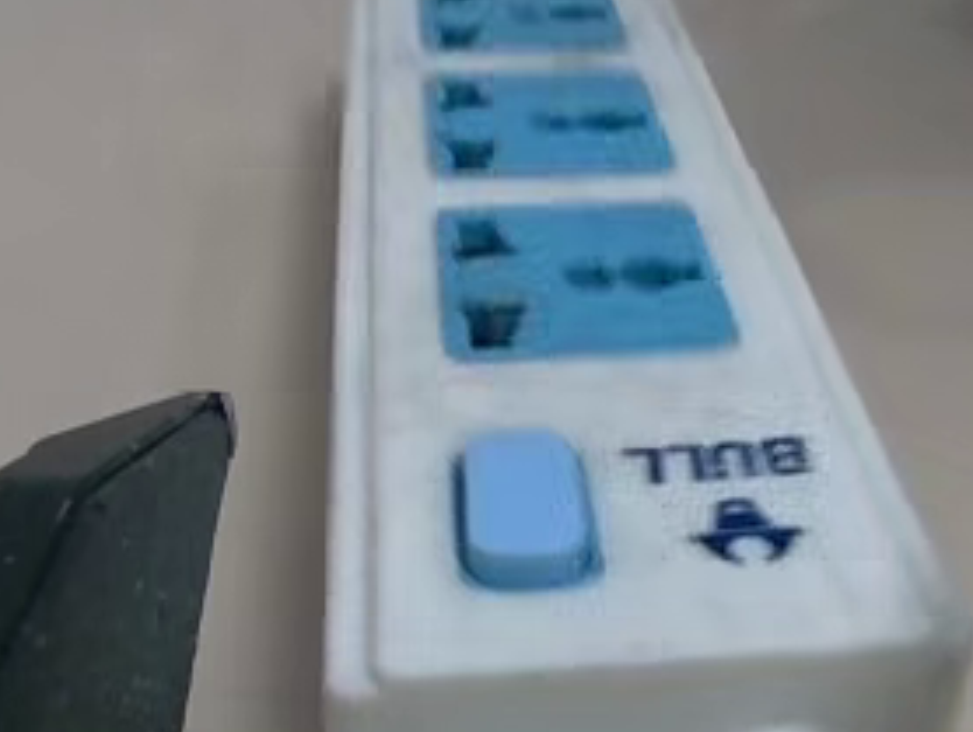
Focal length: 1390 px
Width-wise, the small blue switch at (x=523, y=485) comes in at 12 mm.
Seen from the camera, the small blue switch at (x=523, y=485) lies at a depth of 133 mm.
